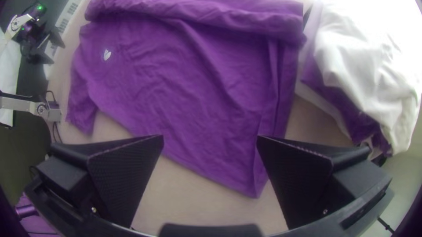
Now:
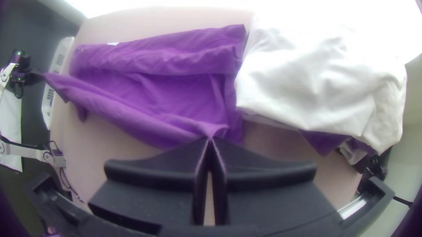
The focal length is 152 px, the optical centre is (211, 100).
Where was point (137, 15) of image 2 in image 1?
out of view
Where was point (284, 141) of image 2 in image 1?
[321, 123]
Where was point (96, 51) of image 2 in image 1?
out of view
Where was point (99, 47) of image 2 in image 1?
out of view
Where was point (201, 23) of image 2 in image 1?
out of view
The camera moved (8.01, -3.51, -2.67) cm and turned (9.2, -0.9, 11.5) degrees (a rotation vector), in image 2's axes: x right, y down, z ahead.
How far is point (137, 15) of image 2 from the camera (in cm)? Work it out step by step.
Same point in image 1: out of view, so can't triangulate
Depth by eye ~ 37.6 cm
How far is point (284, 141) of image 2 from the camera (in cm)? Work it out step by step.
Same point in image 1: (321, 123)
Lens distortion: too large to triangulate
Depth by eye ~ 22.9 cm
